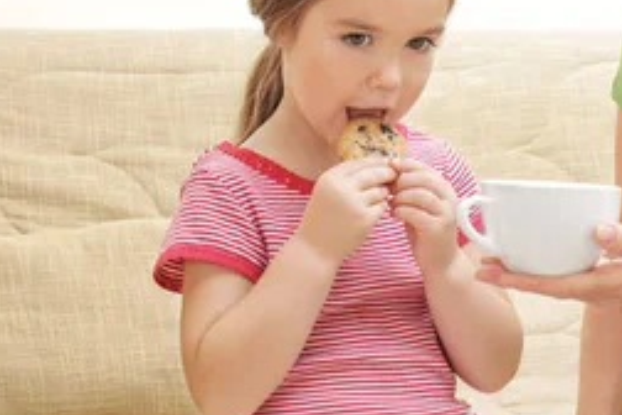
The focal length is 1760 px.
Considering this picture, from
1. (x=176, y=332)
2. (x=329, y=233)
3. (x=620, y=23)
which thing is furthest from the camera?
(x=620, y=23)

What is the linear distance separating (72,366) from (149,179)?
34 centimetres

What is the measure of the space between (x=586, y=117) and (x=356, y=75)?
3.17 feet

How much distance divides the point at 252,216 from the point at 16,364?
0.61 metres

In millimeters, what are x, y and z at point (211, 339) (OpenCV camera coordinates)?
(-86, 113, 1541)

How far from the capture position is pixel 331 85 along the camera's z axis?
159cm

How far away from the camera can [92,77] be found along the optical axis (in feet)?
7.94

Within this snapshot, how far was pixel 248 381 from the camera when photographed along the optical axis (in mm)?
1534

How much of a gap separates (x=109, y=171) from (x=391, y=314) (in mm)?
808

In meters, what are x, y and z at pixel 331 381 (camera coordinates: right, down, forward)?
(0.02, 0.16, 1.61)

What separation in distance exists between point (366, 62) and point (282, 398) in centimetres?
31

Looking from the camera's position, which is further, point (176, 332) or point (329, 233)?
point (176, 332)

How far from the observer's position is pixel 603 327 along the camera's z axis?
1.77 metres

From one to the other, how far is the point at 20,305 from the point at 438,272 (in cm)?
73

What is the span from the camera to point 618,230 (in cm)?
133

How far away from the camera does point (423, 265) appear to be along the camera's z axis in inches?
63.5

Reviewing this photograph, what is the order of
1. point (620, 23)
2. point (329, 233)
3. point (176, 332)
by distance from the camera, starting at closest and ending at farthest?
point (329, 233)
point (176, 332)
point (620, 23)

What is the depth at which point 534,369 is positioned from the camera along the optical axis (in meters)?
2.28

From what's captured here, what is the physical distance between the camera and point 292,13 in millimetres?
1625

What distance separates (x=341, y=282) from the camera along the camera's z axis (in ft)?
5.38

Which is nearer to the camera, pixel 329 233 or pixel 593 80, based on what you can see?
pixel 329 233

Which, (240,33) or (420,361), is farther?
(240,33)

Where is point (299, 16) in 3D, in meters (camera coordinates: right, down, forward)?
(-0.01, -0.18, 1.62)
